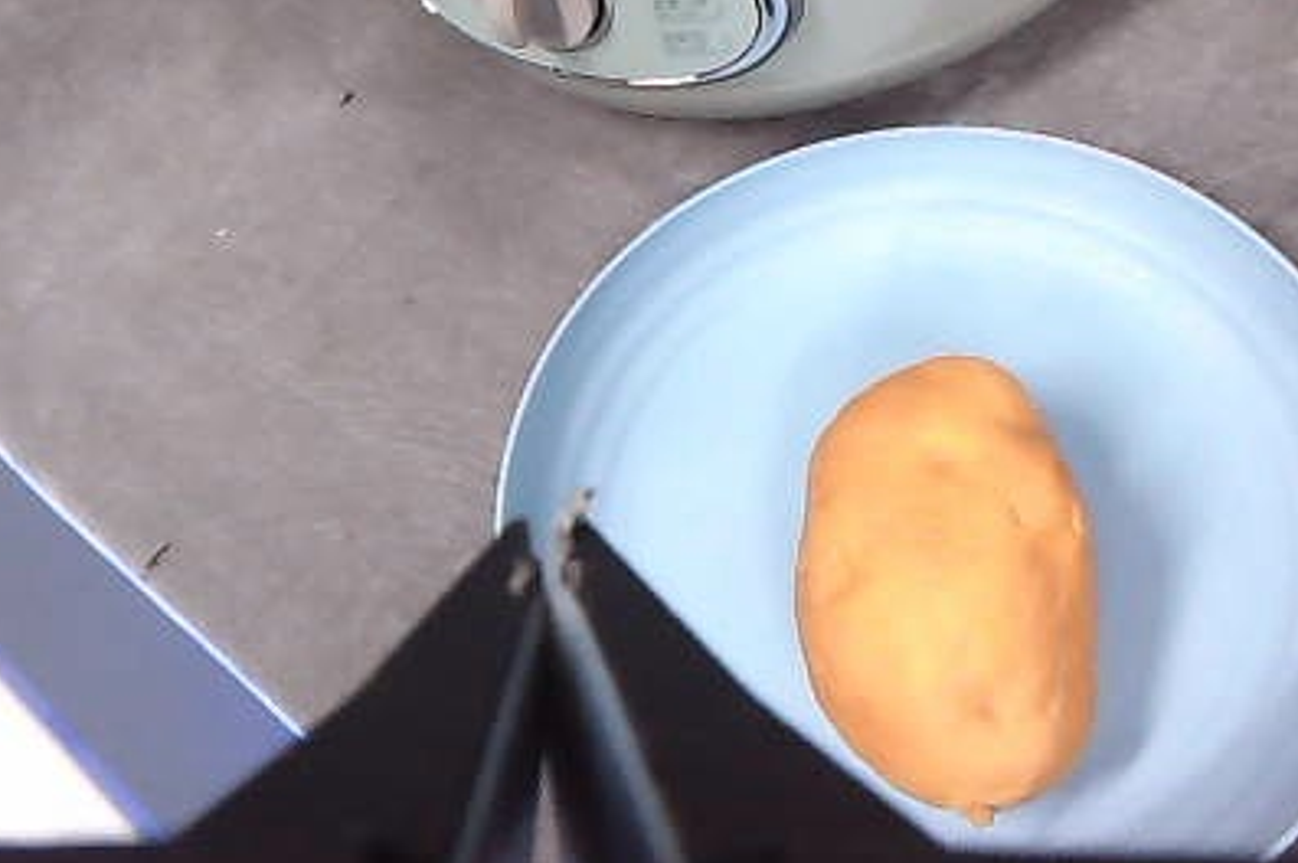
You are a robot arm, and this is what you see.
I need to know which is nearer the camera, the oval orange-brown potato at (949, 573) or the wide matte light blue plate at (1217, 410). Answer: Should be the oval orange-brown potato.
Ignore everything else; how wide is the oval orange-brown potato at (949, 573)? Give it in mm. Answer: Somewhere near 58 mm.
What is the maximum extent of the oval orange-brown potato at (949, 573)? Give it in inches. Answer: It's about 3.6 in long.
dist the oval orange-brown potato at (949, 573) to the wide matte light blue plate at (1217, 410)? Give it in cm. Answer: I'd say 9.9 cm.
